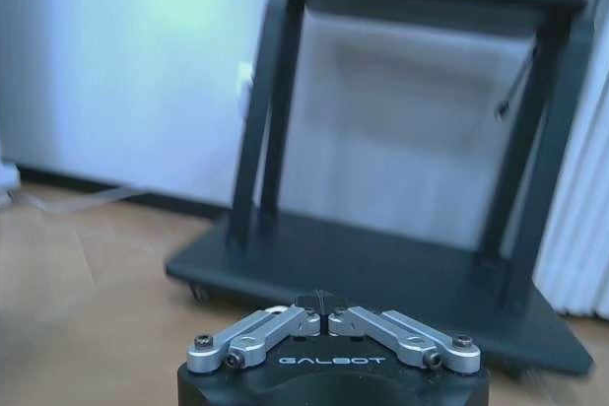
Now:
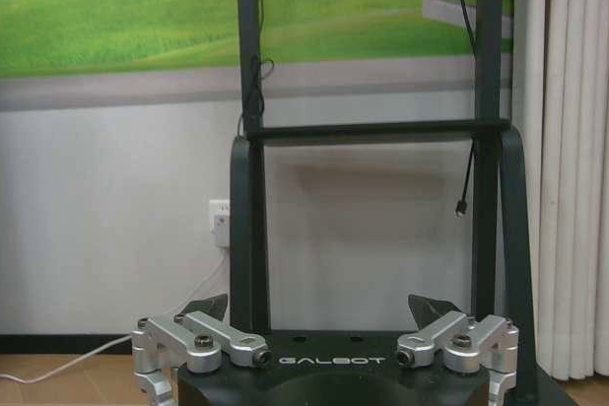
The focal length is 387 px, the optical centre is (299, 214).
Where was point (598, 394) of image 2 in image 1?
[589, 331]
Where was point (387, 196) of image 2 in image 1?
[426, 94]
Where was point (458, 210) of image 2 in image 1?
[498, 111]
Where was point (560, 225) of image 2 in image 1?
[607, 150]
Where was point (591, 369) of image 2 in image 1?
[592, 308]
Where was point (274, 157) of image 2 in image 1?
[315, 27]
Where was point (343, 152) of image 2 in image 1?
[389, 35]
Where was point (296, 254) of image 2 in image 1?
[317, 139]
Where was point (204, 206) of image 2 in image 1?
[234, 71]
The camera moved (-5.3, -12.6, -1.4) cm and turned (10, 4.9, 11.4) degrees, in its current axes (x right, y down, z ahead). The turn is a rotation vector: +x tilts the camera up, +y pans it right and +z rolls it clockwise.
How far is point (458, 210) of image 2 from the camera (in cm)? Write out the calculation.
Same point in image 1: (498, 111)
Lens distortion: small
Without the rotation = (498, 111) rotated by (-10, -4.9, -11.4) degrees = (436, 152)
Parallax in y = 152 - 210 = -58 px
Pixels from centre = 152 - 214 = -62 px
Depth = (focal length · move down - pixels from centre · move ahead) / parallax = (387 · (-12.6) - (-62) · (-1.4)) / (-58) = (-4876.2 - 86.8) / (-58) = -4963 / (-58) = 85.6 cm
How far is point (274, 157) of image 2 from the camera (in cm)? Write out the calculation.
Same point in image 1: (315, 27)
Lens distortion: small
Without the rotation = (315, 27) rotated by (-10, -4.9, -11.4) degrees = (253, 107)
Parallax in y = 107 - 157 = -50 px
Pixels from centre = 107 - 214 = -107 px
Depth = (focal length · move down - pixels from centre · move ahead) / parallax = (387 · (-12.6) - (-107) · (-1.4)) / (-50) = (-4876.2 - 149.8) / (-50) = -5026 / (-50) = 100.5 cm
